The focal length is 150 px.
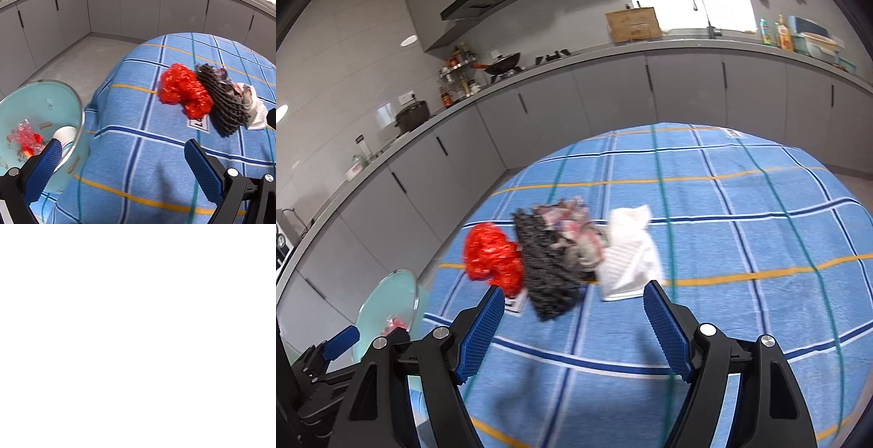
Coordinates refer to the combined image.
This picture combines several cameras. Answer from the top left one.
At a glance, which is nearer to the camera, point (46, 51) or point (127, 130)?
point (127, 130)

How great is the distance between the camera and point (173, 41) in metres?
0.357

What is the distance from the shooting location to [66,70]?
49.24 inches

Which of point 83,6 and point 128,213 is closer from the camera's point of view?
point 128,213

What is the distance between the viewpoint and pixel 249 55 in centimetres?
37.1

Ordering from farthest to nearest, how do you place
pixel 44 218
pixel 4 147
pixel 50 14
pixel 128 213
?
pixel 50 14 → pixel 44 218 → pixel 4 147 → pixel 128 213

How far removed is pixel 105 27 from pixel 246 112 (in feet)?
5.586

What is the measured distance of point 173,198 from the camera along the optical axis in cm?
13.9

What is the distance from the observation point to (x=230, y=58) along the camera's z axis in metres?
0.345

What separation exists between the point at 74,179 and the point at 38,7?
1.294 m

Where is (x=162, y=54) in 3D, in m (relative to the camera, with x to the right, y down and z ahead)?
(0.056, -0.125, 0.315)

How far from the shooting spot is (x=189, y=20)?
44.78 inches

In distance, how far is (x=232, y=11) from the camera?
90.1 cm

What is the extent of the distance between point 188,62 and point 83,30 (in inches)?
62.44

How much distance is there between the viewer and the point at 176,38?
36.8 centimetres

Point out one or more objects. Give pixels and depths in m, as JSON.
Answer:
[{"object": "pale turquoise bin", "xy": [28, 113], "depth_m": 0.297}, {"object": "paper cup", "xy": [66, 135], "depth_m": 0.319}]

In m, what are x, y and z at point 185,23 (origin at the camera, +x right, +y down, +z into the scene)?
(0.455, -0.787, 1.174)

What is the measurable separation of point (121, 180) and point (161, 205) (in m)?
0.054
